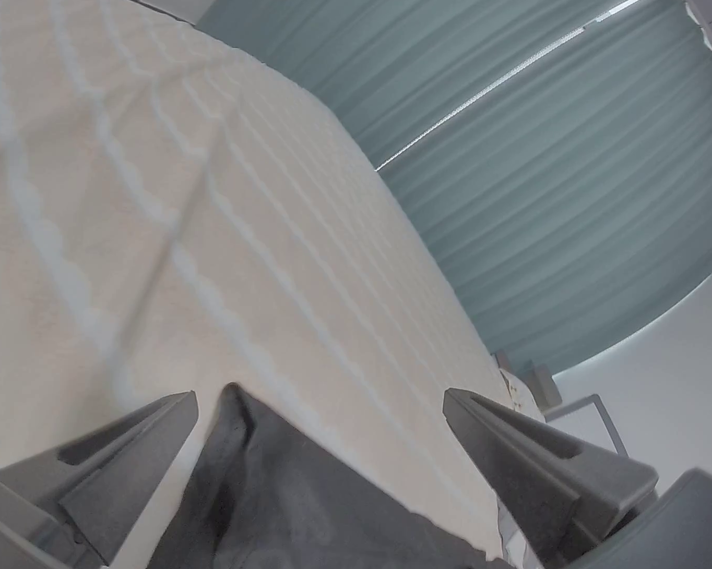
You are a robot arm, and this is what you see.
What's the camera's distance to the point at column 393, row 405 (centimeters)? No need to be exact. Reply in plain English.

That's 29 cm.

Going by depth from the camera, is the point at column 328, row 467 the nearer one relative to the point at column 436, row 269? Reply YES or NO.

YES

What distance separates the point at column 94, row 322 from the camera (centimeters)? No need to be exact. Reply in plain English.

Around 9 cm.

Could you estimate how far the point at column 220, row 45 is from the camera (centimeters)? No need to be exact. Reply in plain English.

The point at column 220, row 45 sits about 37 cm away.

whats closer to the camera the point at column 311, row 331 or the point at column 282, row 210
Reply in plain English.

It looks like the point at column 311, row 331 is nearer.

